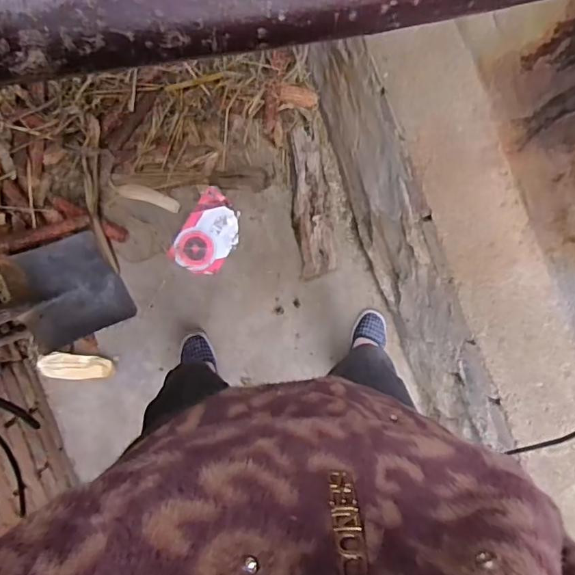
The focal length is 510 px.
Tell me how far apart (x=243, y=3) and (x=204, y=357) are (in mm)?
1105

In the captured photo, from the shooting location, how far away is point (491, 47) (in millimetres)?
758

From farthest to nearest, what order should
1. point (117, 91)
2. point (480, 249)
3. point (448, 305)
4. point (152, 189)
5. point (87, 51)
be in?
1. point (152, 189)
2. point (117, 91)
3. point (448, 305)
4. point (480, 249)
5. point (87, 51)

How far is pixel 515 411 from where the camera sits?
89.7 cm

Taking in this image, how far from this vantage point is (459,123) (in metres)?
0.835

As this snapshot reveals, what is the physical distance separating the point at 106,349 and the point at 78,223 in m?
0.296

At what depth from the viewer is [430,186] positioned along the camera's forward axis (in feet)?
2.921

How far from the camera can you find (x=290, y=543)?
0.221 m

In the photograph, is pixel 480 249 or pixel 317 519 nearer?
pixel 317 519

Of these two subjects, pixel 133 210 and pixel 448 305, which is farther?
pixel 133 210

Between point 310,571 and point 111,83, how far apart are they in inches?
42.00

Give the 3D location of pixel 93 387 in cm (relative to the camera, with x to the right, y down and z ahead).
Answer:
(-46.5, 23.9, 118.7)

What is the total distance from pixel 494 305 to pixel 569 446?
0.862 feet

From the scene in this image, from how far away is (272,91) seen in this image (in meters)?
1.163

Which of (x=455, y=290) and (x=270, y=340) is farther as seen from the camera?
(x=270, y=340)

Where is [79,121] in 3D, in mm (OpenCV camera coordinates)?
(-442, -353, 1068)

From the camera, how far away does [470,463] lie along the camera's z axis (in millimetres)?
276

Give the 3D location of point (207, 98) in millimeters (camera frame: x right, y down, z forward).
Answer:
(-178, -420, 1127)

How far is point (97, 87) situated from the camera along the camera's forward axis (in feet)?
3.431

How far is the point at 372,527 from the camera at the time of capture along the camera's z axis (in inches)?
9.13

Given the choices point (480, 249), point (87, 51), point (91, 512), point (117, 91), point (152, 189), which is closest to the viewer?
point (87, 51)

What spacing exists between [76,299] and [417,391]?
83.7 centimetres

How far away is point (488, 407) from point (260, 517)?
0.841 m
